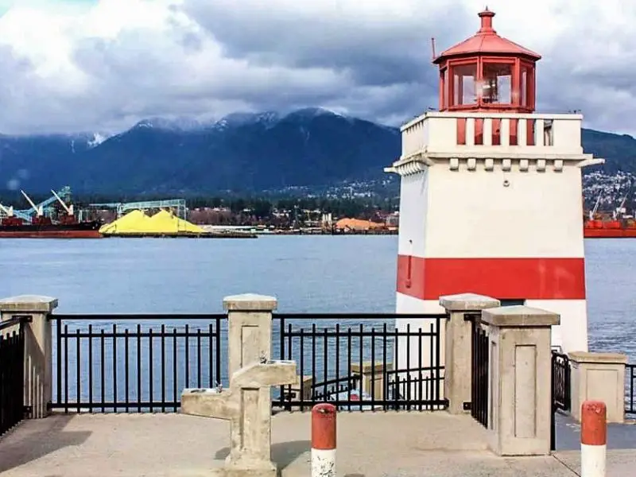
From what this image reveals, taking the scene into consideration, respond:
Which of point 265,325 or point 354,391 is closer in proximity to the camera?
point 265,325

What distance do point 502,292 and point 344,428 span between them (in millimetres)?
9863

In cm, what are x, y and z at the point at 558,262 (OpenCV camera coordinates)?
(479, 48, 2067)

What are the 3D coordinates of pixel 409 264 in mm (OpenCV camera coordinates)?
(1913, 538, 21625)

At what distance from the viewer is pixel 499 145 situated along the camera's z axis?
20125 millimetres

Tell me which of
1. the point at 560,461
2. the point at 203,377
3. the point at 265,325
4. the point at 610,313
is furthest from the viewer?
the point at 610,313

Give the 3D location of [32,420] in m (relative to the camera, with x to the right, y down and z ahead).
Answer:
(-3.13, 2.00, 11.41)

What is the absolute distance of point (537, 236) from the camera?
813 inches

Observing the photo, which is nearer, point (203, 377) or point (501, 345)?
point (501, 345)

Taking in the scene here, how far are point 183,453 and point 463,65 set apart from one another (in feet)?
43.8

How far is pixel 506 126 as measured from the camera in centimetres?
2033

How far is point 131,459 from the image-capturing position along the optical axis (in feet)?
31.6

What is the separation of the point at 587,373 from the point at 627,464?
6.71 meters

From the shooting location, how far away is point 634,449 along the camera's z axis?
10172mm

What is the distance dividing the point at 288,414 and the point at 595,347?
1332 inches

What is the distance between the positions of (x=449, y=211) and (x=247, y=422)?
11880 mm

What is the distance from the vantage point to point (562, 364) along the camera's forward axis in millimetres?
16969

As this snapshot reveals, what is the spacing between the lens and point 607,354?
16.0m

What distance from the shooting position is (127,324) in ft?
157

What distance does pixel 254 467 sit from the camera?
8930mm

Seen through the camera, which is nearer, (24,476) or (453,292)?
(24,476)

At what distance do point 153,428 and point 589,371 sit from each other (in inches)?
301

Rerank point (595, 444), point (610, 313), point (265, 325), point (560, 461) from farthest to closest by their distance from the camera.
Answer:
point (610, 313)
point (265, 325)
point (560, 461)
point (595, 444)
